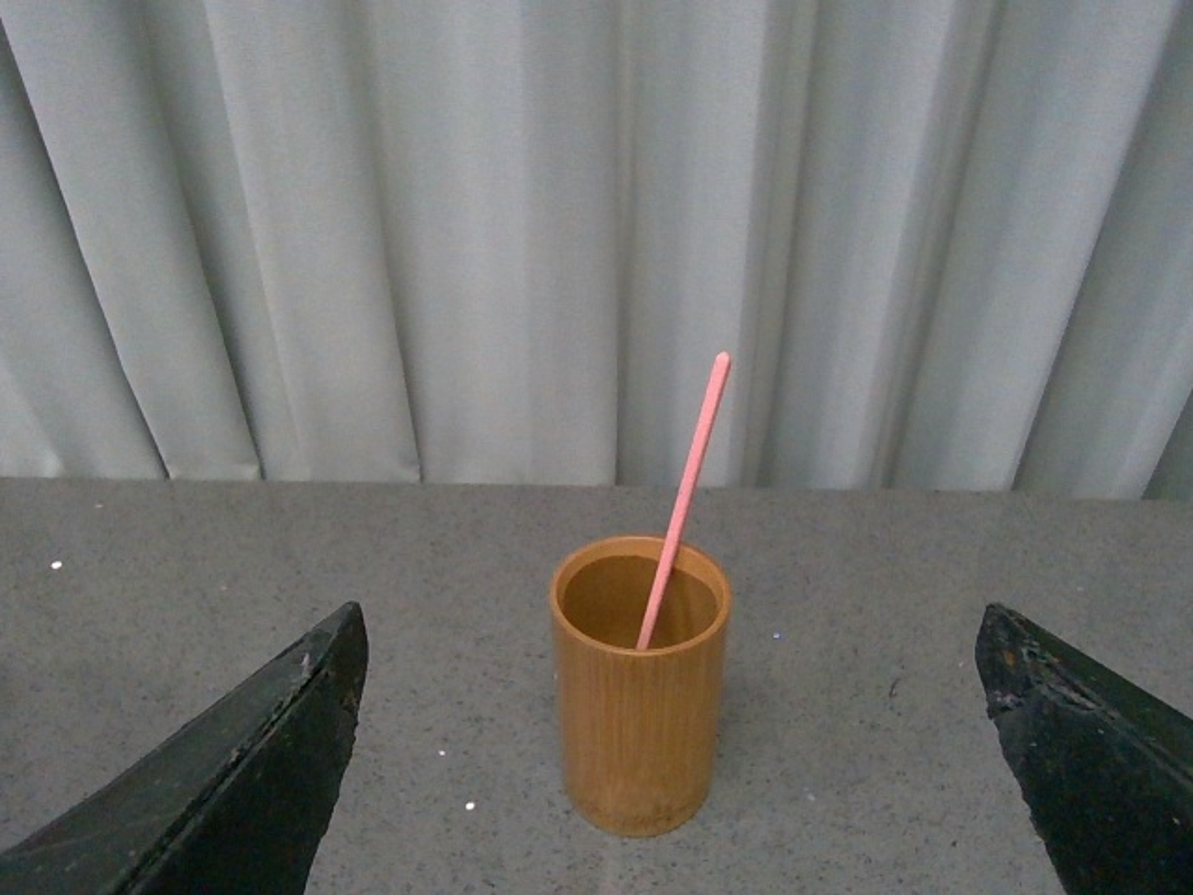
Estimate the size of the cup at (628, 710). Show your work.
Physical size ≈ 14.8 cm
Endpoints: (615, 831), (647, 537)
Size in pixels = sqrt((647 - 615)^2 + (831 - 537)^2) = 296 px
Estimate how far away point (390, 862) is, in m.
0.359
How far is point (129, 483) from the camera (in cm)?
64.5
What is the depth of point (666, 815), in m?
0.366
